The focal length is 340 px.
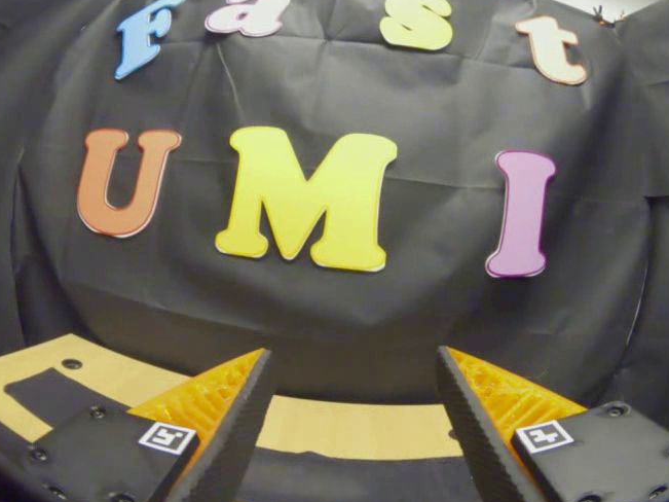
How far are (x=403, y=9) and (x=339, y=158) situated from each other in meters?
0.492

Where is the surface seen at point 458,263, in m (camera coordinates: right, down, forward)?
(0.246, 0.033, 0.620)

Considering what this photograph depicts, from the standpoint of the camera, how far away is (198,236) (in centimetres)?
62.7

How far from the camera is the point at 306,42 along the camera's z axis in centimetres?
61.1

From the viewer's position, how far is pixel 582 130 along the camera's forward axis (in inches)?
22.52

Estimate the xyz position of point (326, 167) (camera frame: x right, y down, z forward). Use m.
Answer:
(-0.017, -0.182, 0.612)

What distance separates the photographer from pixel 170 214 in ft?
2.058

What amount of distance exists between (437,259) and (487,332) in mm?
237

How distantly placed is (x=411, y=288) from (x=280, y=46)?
669 millimetres

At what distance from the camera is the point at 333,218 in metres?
0.616

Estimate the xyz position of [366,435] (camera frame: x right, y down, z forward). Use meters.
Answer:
(0.054, 0.413, 0.549)

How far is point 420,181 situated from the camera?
0.612m

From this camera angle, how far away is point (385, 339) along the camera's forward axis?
0.643 m

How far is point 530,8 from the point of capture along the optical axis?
546 mm

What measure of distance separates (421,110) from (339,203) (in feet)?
0.928

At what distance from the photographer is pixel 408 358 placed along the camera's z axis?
0.659 m

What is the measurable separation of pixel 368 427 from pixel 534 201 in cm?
64.2

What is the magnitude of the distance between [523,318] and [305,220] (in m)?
0.545
